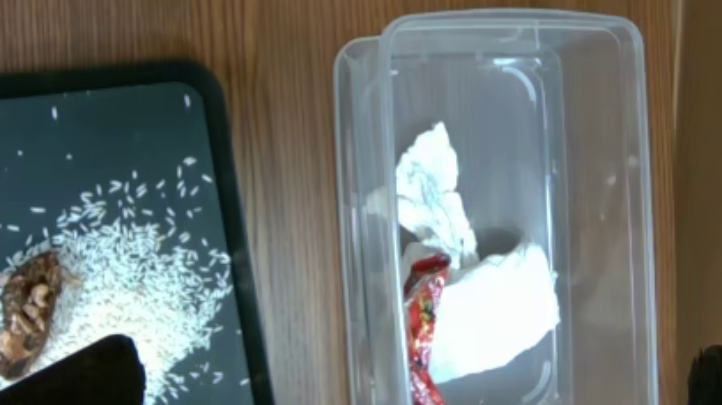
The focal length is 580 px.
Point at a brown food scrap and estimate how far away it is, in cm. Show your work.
Location: (34, 285)
Edge pixels: (6, 377), (42, 253)
Span in the image = √((42 - 6)² + (377 - 253)²) = 129 px
Real span ≈ 7.2 cm
Distance from the camera = focal length × real span / span in the image = 580 × 7.2 / 129 = 32.4 cm
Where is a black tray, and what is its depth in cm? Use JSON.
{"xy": [82, 147], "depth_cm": 34.2}
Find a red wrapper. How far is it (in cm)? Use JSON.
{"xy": [430, 269], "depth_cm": 37.8}
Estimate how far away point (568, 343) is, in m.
0.485
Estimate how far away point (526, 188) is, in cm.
47.0
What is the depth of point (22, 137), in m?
0.330
